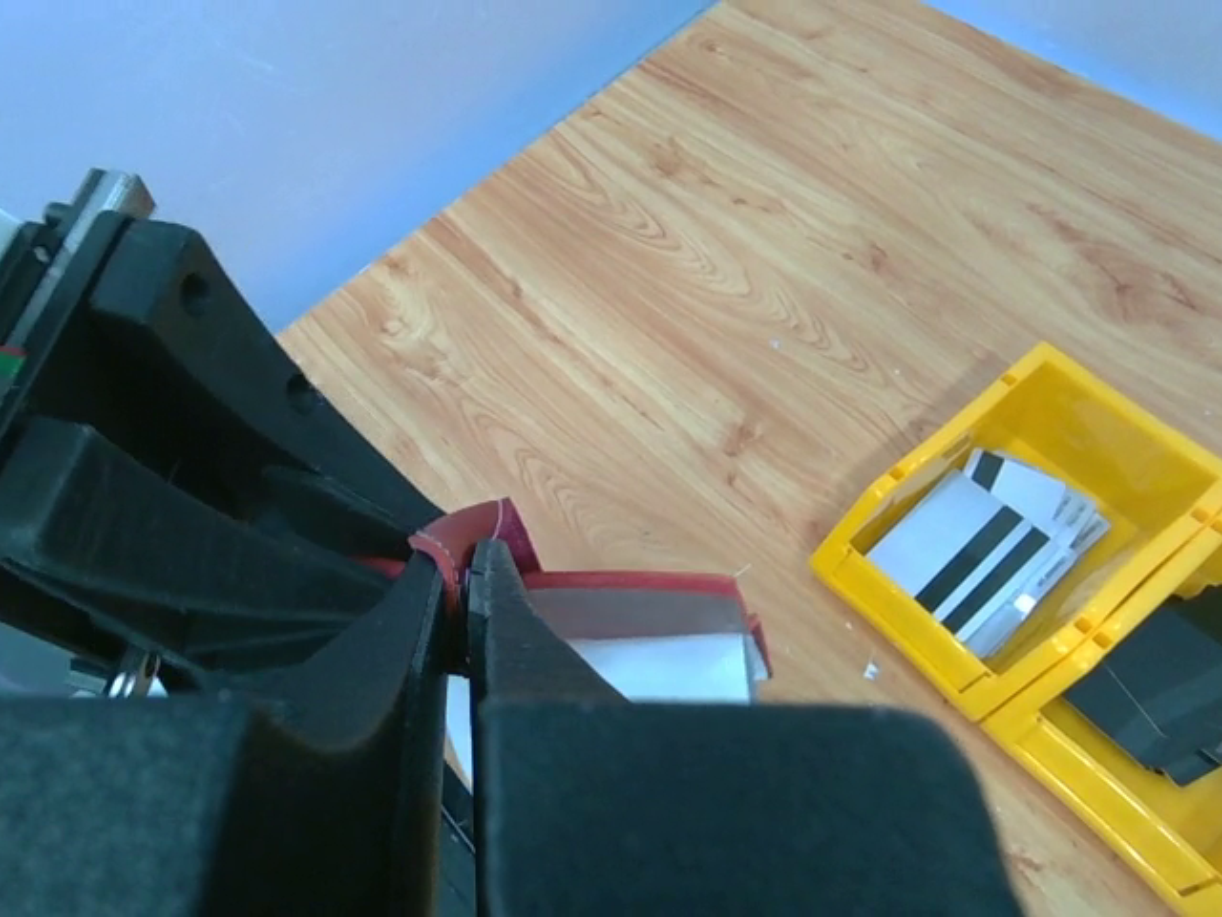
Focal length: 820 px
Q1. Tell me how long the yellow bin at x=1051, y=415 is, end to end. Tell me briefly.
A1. It's 182 millimetres long.

